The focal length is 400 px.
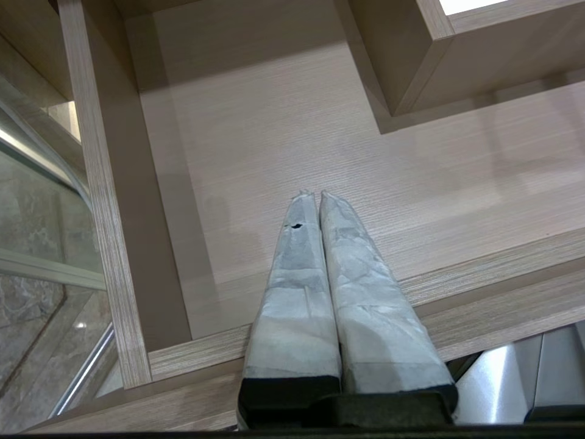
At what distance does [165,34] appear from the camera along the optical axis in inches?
16.86

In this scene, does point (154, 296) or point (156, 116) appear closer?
point (154, 296)

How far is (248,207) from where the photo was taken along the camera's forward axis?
0.382 meters

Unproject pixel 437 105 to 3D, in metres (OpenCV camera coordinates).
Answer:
(0.150, -0.117, 0.414)

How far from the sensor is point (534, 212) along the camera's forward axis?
39.0 cm

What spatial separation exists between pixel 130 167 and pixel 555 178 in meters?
0.400

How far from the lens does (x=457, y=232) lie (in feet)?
1.255

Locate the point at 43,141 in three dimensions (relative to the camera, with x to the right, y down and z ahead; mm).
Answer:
(-275, -86, 431)

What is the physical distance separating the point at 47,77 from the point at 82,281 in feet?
0.743

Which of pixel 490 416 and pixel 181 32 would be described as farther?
pixel 181 32

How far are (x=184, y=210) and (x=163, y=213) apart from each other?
21 millimetres

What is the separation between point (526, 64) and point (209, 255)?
351mm

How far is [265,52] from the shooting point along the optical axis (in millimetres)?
427

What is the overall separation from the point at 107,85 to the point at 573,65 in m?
0.452

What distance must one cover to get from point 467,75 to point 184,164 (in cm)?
28.0

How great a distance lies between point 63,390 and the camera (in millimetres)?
539

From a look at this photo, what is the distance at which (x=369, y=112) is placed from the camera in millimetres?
413

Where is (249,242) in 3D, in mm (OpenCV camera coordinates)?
(-41, 22, 373)

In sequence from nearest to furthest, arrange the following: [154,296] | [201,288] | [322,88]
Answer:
[154,296] → [201,288] → [322,88]

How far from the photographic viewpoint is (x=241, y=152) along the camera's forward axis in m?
0.397

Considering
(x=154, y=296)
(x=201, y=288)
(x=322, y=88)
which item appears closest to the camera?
(x=154, y=296)

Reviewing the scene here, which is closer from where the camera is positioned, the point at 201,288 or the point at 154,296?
the point at 154,296

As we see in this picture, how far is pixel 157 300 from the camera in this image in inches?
11.31
